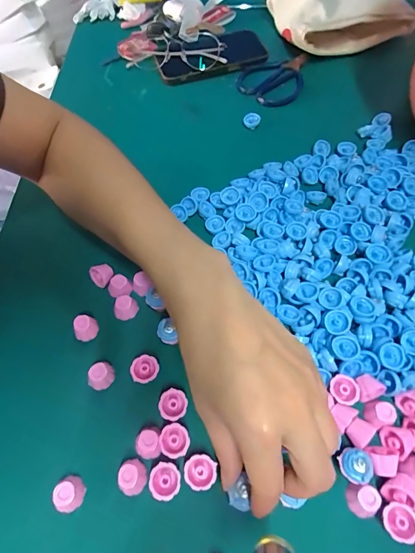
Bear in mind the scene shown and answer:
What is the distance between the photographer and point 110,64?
1.571 feet

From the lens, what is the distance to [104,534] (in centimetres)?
23.4

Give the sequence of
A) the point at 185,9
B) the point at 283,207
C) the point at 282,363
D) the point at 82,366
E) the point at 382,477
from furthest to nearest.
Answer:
the point at 185,9 → the point at 283,207 → the point at 82,366 → the point at 382,477 → the point at 282,363

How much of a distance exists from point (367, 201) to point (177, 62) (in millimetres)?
308

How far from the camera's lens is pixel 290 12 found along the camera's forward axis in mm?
484

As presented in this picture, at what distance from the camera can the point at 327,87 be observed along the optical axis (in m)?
0.457

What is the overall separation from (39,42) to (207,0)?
1.538 feet

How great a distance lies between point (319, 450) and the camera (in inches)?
7.19

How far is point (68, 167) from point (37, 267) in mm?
112

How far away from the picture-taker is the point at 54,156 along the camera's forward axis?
0.282 metres

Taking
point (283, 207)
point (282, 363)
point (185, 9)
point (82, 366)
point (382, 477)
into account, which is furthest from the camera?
point (185, 9)

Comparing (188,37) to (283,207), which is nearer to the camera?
(283,207)

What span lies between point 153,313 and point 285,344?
5.39 inches

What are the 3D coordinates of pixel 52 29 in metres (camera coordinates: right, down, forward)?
(-0.375, -0.595, 0.830)

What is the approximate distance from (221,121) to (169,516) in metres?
0.433

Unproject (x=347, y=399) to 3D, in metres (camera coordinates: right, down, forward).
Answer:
(0.100, 0.089, 0.264)

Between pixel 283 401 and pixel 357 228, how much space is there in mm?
213

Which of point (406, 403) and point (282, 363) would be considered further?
point (406, 403)

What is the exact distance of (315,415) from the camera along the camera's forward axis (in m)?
0.182

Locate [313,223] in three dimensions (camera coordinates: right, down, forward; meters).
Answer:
(0.098, -0.049, 0.334)

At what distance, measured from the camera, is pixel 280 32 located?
510 millimetres

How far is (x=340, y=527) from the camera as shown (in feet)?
0.777

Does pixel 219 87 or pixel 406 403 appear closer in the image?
pixel 406 403
